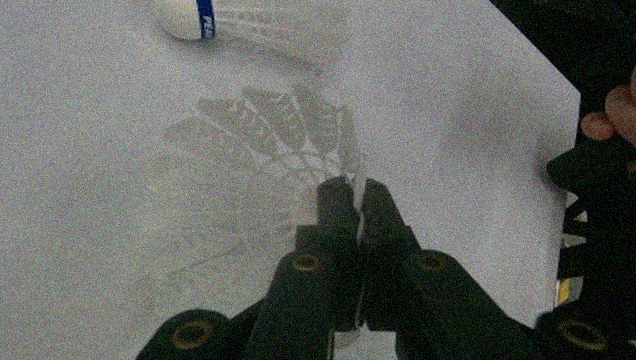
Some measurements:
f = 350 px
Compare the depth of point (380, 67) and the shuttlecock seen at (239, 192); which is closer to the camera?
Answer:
Measured from the camera, the closer of point (380, 67) and the shuttlecock seen at (239, 192) is the shuttlecock seen at (239, 192).
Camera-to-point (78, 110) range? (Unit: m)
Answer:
Point (78, 110) lies at roughly 0.126 metres from the camera.
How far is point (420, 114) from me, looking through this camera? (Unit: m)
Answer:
Relative to the camera, point (420, 114) sits at a depth of 0.220 metres.
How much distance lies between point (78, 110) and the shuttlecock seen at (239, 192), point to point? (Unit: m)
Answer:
The distance of point (78, 110) from the shuttlecock seen at (239, 192) is about 0.065 metres.
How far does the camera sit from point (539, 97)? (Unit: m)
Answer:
The camera sees point (539, 97) at a depth of 0.307 metres.
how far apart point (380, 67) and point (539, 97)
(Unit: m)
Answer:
As the crow flies, point (380, 67) to point (539, 97) is 0.176 metres.
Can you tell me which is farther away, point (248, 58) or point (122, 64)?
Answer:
For point (248, 58) versus point (122, 64), the deeper object is point (248, 58).
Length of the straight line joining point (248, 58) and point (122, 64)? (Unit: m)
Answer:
A string stretched from point (248, 58) to point (122, 64) would measure 0.057 metres.
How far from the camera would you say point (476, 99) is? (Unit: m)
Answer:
From the viewpoint of this photo, point (476, 99) is 0.257 metres away.
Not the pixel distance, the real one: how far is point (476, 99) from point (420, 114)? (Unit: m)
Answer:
Measured point to point, point (476, 99) and point (420, 114) are 0.065 metres apart.
